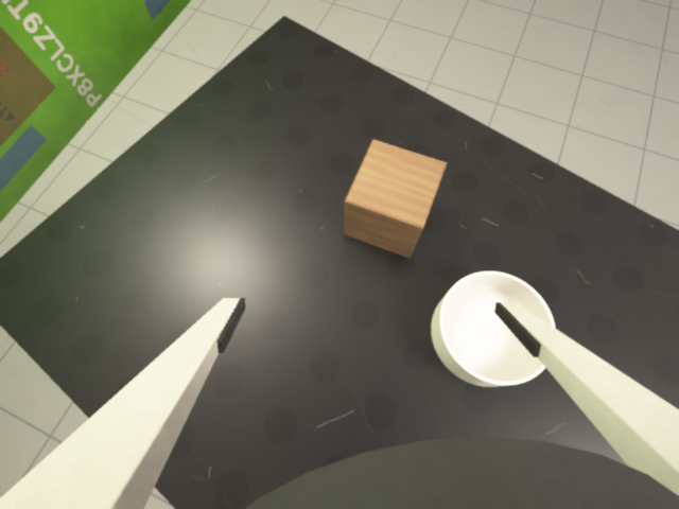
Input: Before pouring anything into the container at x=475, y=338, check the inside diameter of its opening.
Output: 6.0 cm.
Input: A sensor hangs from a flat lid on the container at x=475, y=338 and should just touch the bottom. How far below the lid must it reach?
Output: 1.9 cm.
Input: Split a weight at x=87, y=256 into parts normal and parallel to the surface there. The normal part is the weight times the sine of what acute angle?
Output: 90 degrees.
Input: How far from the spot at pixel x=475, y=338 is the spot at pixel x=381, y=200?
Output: 9.9 cm.
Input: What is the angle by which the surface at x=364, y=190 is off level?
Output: 0 degrees.
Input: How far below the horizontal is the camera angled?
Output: 68 degrees.
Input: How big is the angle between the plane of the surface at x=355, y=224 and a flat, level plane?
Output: 90 degrees.
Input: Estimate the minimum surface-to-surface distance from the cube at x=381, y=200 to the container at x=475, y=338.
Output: 3.3 cm.
